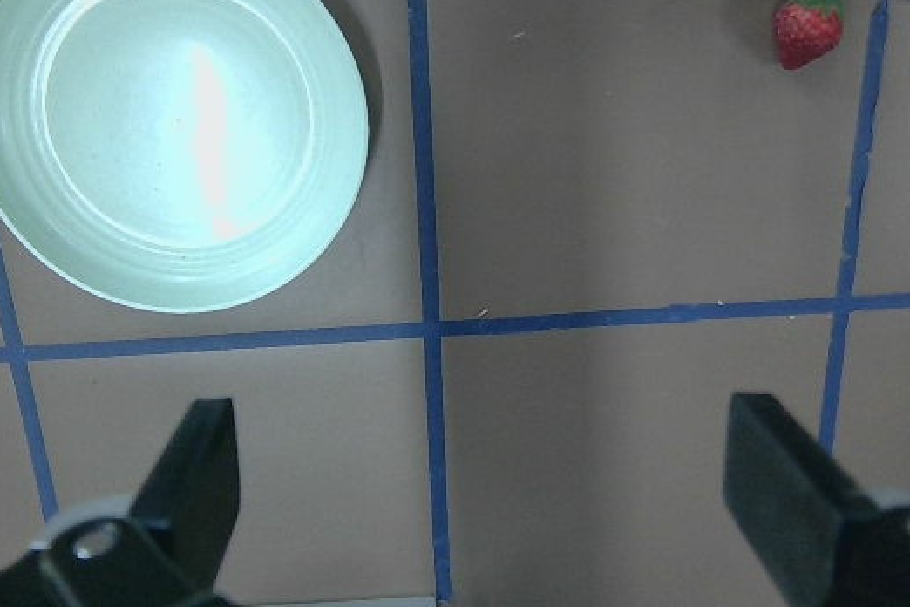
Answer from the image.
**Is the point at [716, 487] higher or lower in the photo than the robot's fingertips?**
lower

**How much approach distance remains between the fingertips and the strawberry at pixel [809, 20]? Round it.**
26cm

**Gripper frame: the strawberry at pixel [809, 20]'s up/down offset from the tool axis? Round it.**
up by 8cm

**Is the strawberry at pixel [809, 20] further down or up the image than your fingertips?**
up

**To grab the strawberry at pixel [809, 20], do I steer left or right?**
right

